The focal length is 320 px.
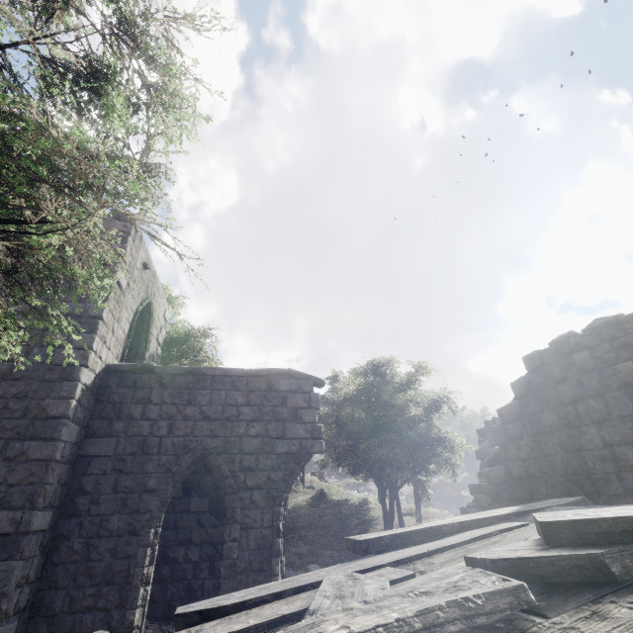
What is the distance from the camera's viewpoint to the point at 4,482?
243 inches

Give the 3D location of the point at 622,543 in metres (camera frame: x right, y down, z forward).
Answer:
(1.62, 1.20, 1.67)

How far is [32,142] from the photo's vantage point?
1503 millimetres

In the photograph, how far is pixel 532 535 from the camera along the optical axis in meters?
2.68

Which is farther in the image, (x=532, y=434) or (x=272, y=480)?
(x=272, y=480)

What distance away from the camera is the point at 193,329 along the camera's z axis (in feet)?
51.2

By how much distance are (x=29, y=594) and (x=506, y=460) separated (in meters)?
10.5

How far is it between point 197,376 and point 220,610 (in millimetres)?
7344

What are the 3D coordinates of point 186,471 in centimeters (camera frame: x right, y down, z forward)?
(-326, 388, 794)

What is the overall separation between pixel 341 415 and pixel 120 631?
11.1 metres

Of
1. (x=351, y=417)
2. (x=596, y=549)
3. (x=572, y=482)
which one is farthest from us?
(x=351, y=417)

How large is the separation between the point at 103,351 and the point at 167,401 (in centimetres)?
213

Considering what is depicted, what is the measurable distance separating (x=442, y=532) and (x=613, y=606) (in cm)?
223

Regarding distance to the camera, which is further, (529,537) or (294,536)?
(294,536)

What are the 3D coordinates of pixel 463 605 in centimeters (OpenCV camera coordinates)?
(60, 119, 130)

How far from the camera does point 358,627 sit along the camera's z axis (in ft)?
4.01

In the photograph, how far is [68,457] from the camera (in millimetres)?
7102

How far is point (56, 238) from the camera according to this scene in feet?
7.05

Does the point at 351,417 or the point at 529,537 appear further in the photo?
the point at 351,417

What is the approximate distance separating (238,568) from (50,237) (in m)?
7.99

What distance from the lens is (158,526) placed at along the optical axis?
7.32m

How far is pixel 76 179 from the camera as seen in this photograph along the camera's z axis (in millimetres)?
1751

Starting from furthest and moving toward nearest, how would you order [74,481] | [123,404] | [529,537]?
[123,404] → [74,481] → [529,537]
